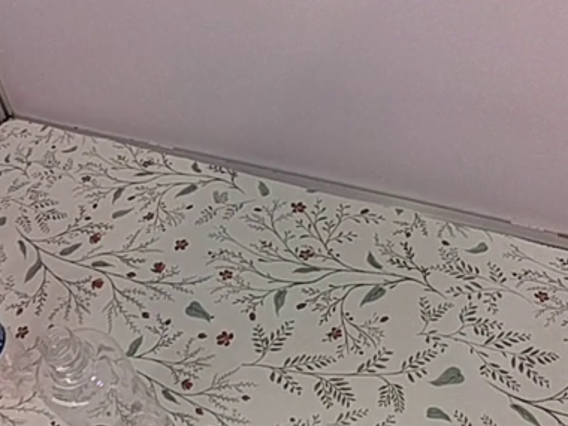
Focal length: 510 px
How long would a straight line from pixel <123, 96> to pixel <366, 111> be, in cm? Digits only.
37.1
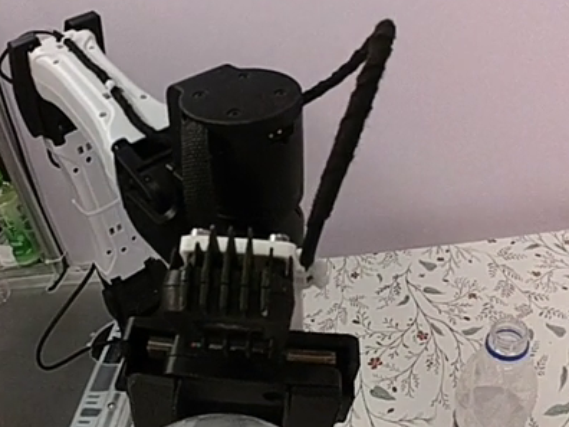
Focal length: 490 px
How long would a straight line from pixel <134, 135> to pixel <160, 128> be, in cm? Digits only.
1.8
